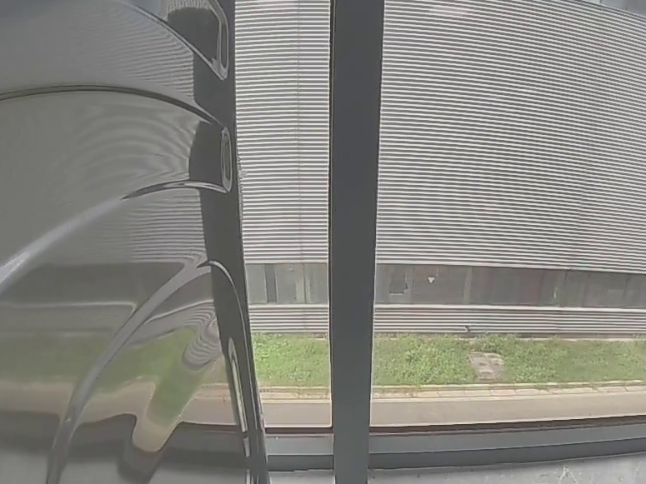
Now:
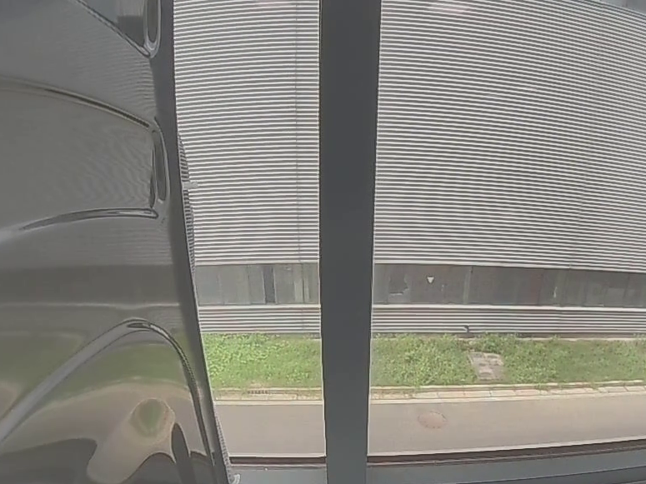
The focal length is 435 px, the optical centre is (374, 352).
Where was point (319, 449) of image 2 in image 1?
[326, 421]
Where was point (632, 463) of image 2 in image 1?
[614, 437]
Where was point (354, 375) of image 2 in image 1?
[359, 343]
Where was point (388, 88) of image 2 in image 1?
[391, 90]
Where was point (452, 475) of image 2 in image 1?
[446, 444]
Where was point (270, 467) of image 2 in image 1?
[280, 436]
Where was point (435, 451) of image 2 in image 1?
[431, 423]
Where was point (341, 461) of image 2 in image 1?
[345, 434]
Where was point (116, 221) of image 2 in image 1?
[206, 193]
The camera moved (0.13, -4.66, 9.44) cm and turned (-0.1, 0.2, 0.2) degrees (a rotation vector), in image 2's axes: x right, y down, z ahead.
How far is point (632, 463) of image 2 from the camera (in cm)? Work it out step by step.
Match in image 1: (614, 437)
Lens distortion: too large to triangulate
Depth ~ 87.3 cm
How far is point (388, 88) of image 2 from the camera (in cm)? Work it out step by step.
Match in image 1: (391, 90)
Lens distortion: too large to triangulate
Depth ~ 57.5 cm
